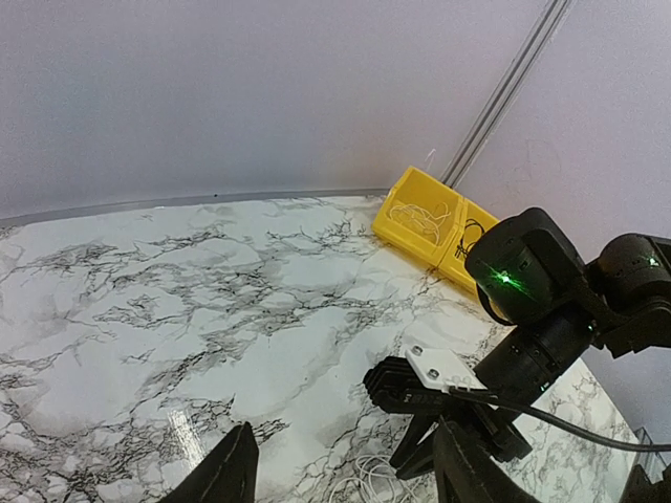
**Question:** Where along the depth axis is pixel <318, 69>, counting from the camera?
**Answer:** About 0.439 metres.

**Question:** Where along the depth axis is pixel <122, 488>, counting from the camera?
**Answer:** About 0.202 metres.

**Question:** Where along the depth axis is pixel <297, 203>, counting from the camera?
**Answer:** About 0.551 metres.

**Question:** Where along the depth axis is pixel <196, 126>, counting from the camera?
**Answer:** About 0.409 metres.

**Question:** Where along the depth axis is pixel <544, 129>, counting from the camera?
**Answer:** About 0.617 metres.

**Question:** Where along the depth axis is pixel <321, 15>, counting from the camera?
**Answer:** About 0.375 metres.

